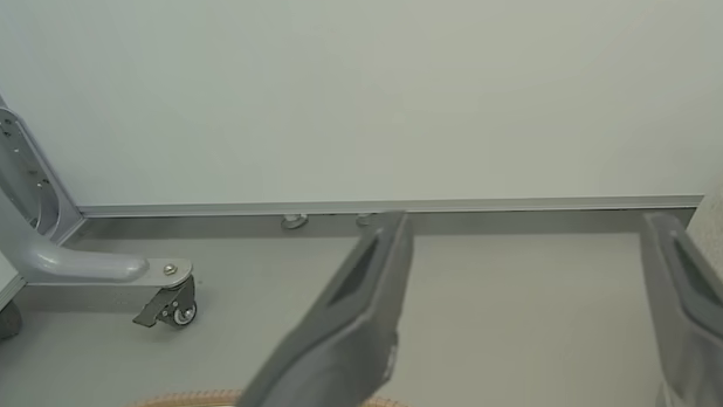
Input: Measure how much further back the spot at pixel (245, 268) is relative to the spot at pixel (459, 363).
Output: Roughly 216 mm.
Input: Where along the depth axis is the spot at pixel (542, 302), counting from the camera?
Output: Estimated at 676 mm.
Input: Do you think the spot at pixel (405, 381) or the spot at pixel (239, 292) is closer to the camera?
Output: The spot at pixel (405, 381) is in front.
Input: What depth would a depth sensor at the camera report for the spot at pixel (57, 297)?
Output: About 893 mm from the camera.
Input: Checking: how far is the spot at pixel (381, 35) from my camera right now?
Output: Maybe 632 mm.
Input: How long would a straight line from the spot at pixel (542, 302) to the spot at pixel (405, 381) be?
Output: Looks like 187 mm.
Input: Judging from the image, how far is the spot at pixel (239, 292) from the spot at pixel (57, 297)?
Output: 257 mm
